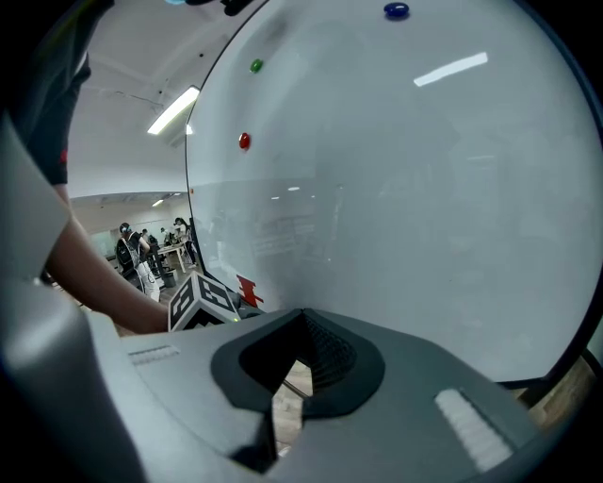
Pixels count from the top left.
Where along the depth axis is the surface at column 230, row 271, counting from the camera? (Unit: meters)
0.449 m

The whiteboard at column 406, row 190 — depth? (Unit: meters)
0.110 m

